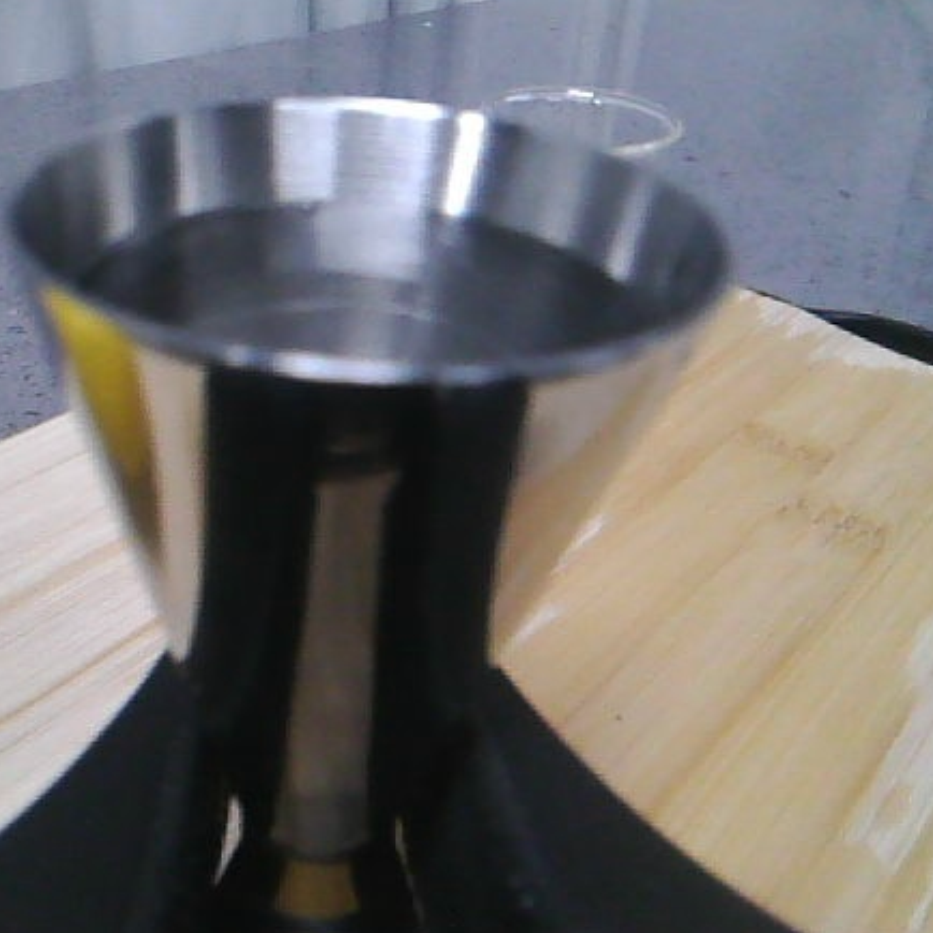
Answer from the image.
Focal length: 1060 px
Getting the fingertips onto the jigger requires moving 0 centimetres to the right, 4 centimetres up and 1 centimetre back.
